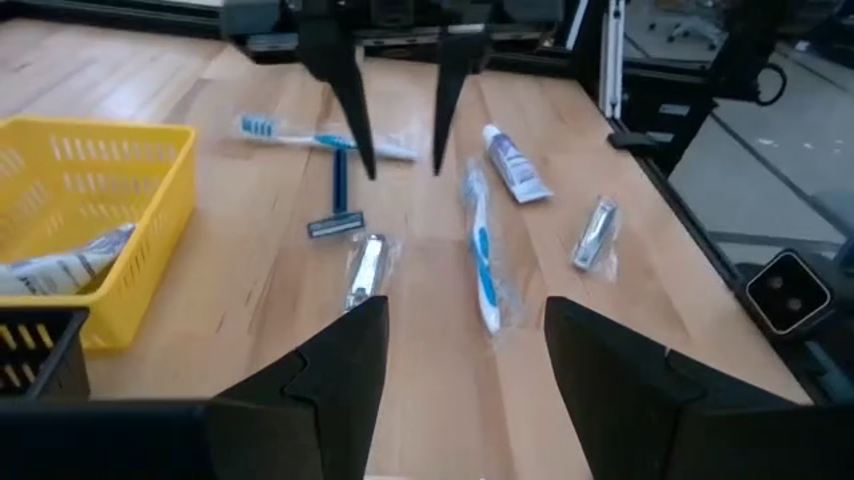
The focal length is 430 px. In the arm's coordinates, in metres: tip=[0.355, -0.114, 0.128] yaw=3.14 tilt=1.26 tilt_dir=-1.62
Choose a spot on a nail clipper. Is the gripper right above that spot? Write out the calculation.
Nail clipper: pixel (363, 271)
Where the gripper would land: below the image
Offset right in the image ≈ -0.038 m
Offset up in the image ≈ 0.135 m
Image right, in the arm's axes = (cos(yaw), sin(yaw)) = (cos(3.14), sin(3.14)) = (-1.000, 0.002)
Image up, in the arm's axes = (-sin(yaw), cos(yaw)) = (-0.002, -1.000)
Move = offset right · image right + offset up · image up = -0.038 · (-1.000, 0.002) + 0.135 · (-0.002, -1.000) = (0.038, -0.135) m
New position = tip + move = (0.355, -0.114) + (0.038, -0.135) = (0.393, -0.249) m
Distance to move = √(0.038² + (-0.135)²) = 0.140 m
Lined up (within 0.02 m)? 0.140 ≥ 0.02, so no
